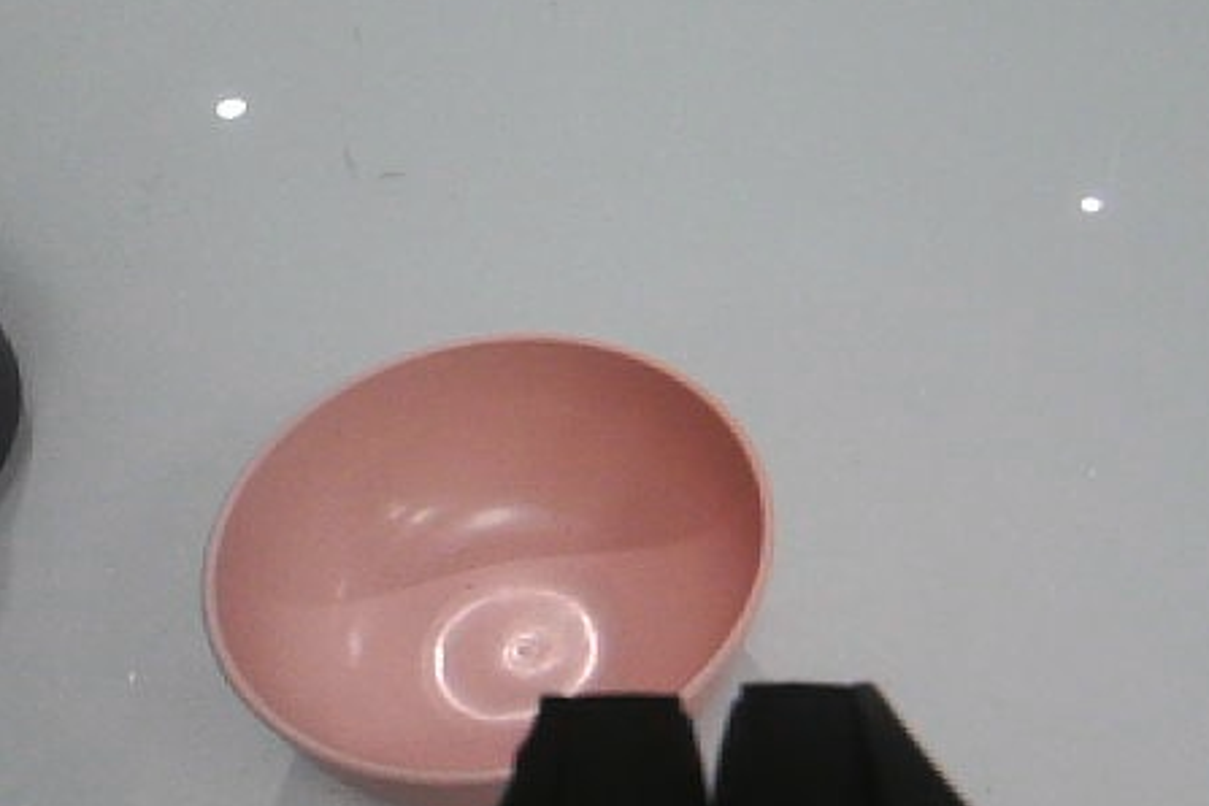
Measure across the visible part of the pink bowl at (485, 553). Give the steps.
Actual span: about 13.0 cm
Opposite edges: (227, 676), (740, 438)
Apparent span = sqrt((740 - 227)^2 + (676 - 438)^2) = 566 px
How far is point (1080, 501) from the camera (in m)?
0.39
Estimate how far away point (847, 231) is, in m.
0.49
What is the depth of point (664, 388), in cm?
34.6
